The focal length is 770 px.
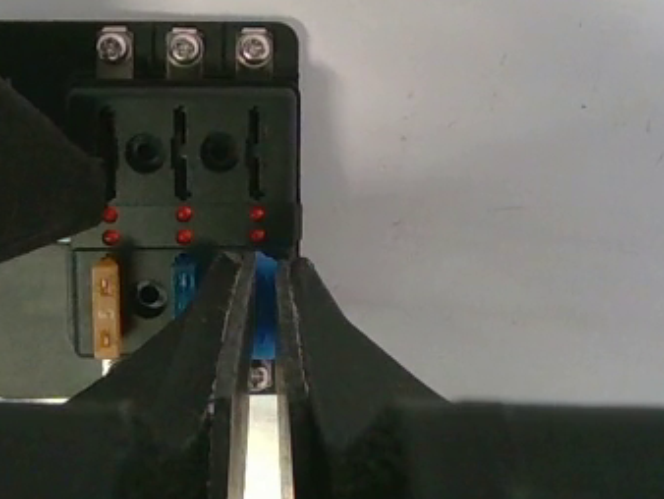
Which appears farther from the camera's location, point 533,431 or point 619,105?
point 619,105

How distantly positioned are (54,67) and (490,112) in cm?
9.7

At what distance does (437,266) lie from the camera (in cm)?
18.1

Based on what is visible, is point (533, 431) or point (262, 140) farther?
point (262, 140)

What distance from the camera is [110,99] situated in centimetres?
14.9

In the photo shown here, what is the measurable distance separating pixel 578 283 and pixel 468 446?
15.8cm

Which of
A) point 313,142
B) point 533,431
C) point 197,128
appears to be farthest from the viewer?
point 313,142

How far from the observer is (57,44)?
0.159 metres

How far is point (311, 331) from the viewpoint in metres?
0.104

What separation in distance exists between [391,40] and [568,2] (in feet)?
0.134

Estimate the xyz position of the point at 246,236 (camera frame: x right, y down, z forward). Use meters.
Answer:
(-0.018, -0.003, 0.158)

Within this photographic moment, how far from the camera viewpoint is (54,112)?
16.1 cm

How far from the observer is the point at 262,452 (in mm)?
186

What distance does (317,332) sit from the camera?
10.3cm

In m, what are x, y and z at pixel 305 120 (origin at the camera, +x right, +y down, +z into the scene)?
(-0.006, -0.029, 0.172)

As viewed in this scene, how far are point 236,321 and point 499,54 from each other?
9.6cm

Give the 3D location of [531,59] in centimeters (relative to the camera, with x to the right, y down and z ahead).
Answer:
(4.5, -4.3, 17.4)

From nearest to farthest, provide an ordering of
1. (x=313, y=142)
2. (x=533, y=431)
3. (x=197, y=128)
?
1. (x=533, y=431)
2. (x=197, y=128)
3. (x=313, y=142)

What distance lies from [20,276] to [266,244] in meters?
0.057

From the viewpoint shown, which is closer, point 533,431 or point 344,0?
point 533,431

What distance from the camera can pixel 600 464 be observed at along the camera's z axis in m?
0.034

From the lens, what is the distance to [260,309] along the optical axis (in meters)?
0.140

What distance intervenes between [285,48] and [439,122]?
39mm
